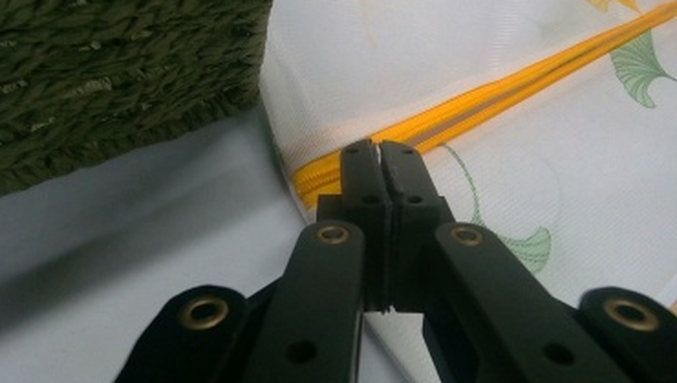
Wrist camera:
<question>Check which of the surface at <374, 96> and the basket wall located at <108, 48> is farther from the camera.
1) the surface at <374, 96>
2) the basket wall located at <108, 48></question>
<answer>1</answer>
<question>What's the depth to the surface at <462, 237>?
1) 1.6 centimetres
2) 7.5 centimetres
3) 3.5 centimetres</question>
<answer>2</answer>
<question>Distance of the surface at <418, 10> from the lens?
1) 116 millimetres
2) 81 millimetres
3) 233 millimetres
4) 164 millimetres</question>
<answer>4</answer>
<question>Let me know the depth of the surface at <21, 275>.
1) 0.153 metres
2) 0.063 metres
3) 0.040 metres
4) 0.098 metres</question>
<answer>4</answer>
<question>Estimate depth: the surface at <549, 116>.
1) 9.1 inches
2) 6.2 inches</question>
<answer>2</answer>
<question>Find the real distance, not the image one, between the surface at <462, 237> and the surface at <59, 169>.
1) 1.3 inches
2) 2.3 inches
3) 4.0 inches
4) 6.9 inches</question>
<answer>3</answer>
